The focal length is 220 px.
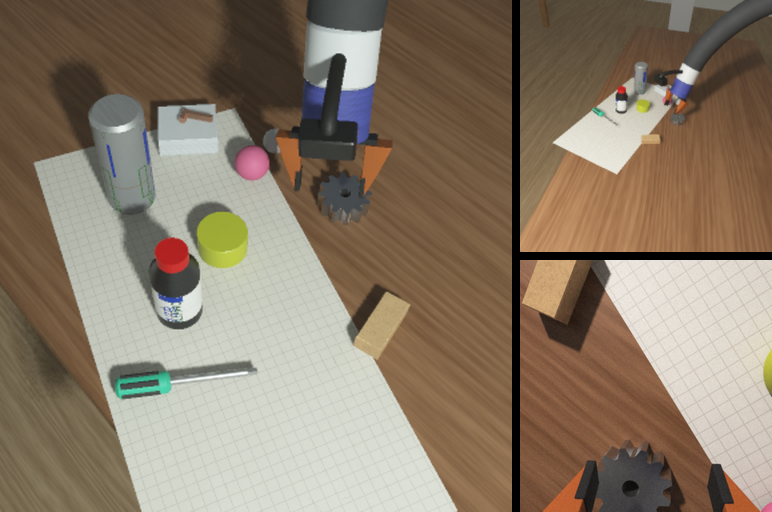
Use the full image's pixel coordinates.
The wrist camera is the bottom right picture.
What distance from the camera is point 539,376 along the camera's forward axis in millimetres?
180

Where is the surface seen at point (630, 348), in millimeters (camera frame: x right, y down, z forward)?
(-12, -29, 171)

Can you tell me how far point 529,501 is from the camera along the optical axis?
0.619 feet

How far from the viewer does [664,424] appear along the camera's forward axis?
0.567ft

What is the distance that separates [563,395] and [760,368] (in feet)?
0.500

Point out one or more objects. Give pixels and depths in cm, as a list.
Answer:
- gear (637, 471): 15.6 cm
- box (556, 287): 15.2 cm

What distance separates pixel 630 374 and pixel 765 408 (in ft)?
0.342

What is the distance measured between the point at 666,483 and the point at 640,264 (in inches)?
6.32

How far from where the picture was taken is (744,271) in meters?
0.159

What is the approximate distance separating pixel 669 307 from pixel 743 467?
13.3 centimetres

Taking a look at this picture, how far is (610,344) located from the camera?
0.173m

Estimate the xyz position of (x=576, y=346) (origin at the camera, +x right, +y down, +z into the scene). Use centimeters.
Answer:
(-5.5, -3.1, 17.5)

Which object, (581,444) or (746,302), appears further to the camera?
(581,444)

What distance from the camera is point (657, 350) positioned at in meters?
0.169

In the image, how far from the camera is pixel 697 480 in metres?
0.173

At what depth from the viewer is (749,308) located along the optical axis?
0.526 ft

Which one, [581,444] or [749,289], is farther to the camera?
[581,444]
